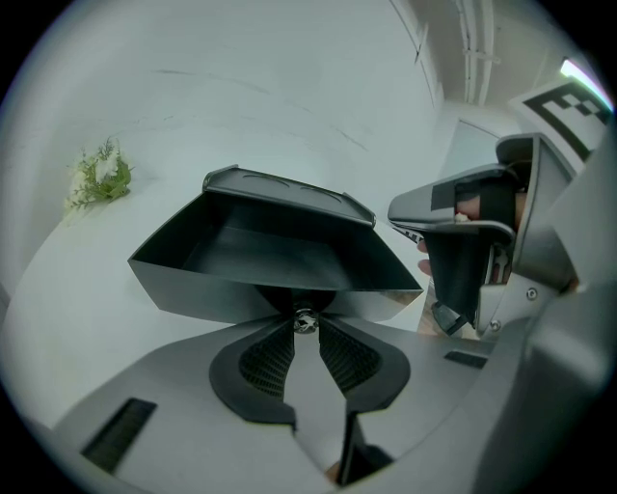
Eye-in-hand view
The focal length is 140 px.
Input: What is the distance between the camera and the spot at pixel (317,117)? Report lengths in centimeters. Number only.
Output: 45.6
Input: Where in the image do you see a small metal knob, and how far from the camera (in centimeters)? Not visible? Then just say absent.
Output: (305,317), 10.2 centimeters
